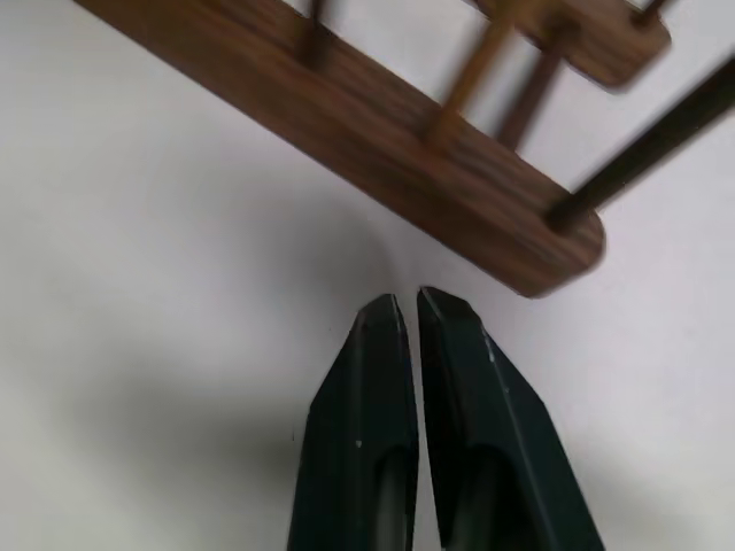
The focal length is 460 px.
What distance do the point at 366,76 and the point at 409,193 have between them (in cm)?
3.2

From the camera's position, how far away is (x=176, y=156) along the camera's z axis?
113mm

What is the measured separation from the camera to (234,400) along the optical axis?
95mm

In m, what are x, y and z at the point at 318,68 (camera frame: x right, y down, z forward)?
(-0.011, -0.053, 0.115)

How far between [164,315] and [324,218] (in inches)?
1.74

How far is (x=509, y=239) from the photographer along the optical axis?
0.370 feet

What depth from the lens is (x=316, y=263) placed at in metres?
0.111

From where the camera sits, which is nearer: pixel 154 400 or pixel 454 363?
pixel 454 363

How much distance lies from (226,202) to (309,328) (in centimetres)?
3.8

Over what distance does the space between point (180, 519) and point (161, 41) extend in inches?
4.55

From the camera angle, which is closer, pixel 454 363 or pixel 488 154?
pixel 454 363

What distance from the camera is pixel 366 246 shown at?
0.116m

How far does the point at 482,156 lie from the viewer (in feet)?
0.381

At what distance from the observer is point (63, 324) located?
94 mm

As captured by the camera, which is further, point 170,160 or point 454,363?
point 170,160

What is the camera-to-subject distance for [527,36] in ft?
0.536

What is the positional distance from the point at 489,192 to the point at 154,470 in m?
0.097

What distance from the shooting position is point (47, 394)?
0.088 metres

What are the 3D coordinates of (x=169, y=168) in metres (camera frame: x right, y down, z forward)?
(-0.048, -0.026, 0.112)

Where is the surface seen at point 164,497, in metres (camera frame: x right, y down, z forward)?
(-0.037, 0.042, 0.085)

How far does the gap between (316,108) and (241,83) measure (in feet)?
0.071
